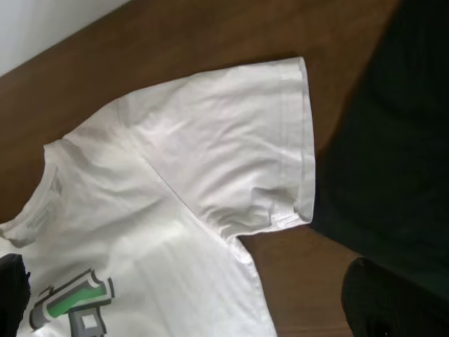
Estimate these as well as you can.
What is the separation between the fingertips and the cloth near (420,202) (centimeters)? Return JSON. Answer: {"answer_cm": 26}
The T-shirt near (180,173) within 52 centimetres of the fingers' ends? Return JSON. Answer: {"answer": true}
